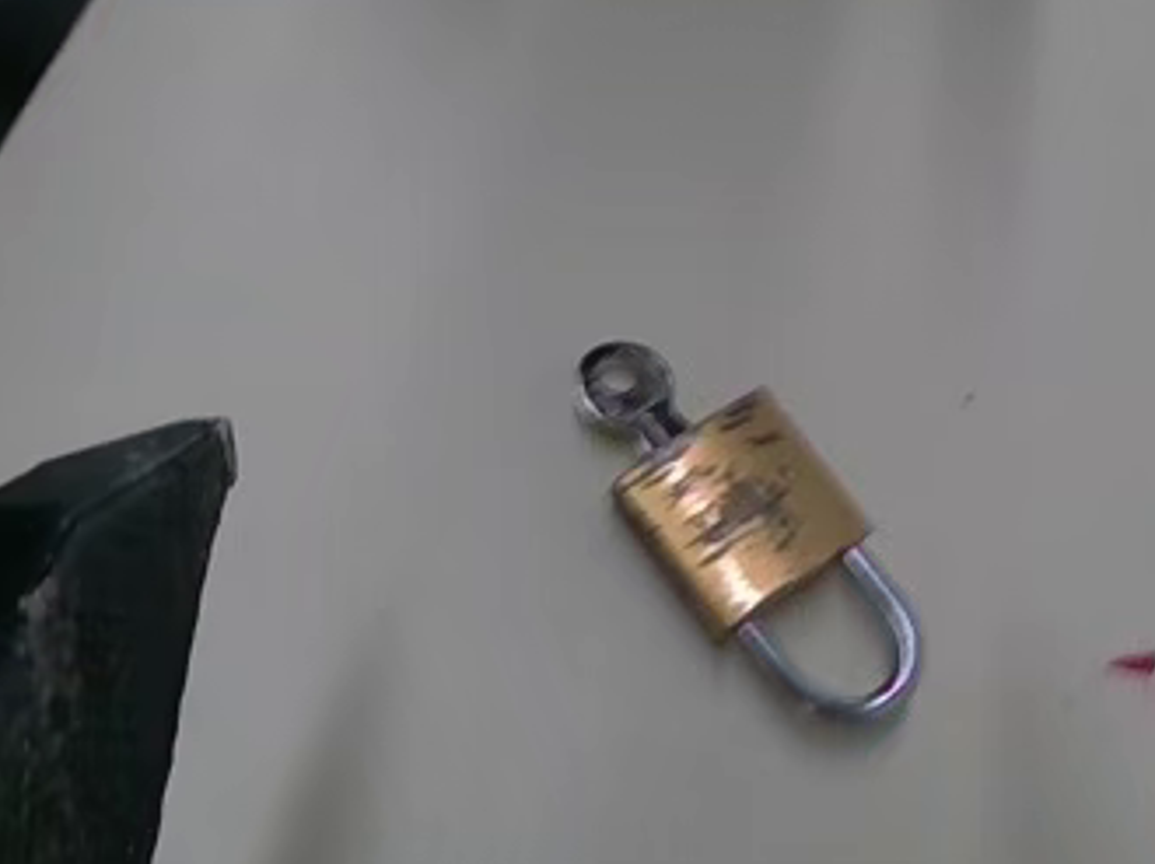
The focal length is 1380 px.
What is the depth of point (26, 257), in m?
0.184
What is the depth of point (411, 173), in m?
0.192
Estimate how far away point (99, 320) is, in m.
0.181
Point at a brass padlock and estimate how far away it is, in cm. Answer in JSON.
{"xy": [736, 505], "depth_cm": 17.0}
